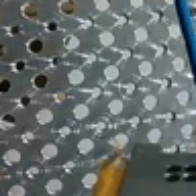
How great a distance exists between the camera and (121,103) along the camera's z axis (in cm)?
35.8

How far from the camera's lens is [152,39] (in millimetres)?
357

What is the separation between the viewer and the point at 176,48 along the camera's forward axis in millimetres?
358

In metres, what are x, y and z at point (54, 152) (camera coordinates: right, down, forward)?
(-0.024, 0.030, 0.358)

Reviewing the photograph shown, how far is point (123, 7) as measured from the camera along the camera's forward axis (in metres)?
0.357

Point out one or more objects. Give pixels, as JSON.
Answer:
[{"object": "cable", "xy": [184, 7]}]

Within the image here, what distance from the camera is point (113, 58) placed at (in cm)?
35.7

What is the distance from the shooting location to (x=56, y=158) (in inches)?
14.09

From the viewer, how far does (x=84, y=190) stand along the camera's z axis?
1.177 ft

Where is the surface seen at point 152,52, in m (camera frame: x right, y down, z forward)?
(0.031, -0.027, 0.358)

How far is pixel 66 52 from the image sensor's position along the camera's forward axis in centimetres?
35.7
